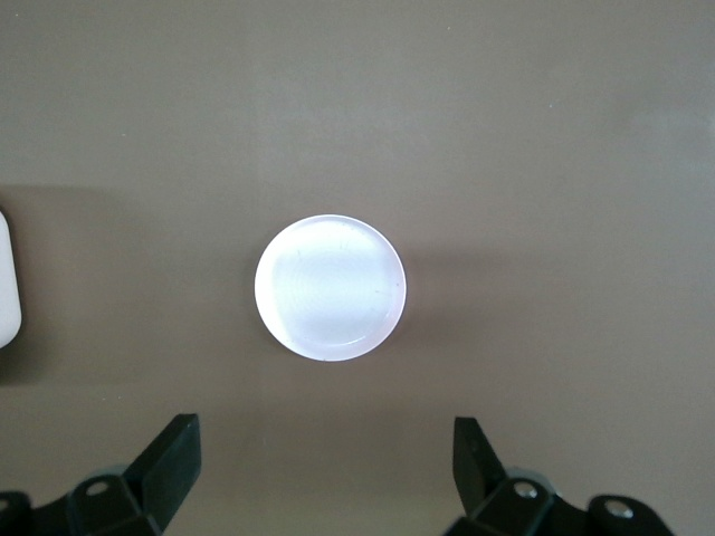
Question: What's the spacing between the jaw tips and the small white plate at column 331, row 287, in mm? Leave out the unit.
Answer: 386

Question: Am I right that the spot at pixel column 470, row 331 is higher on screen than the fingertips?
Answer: yes

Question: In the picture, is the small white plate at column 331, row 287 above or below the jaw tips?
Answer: above

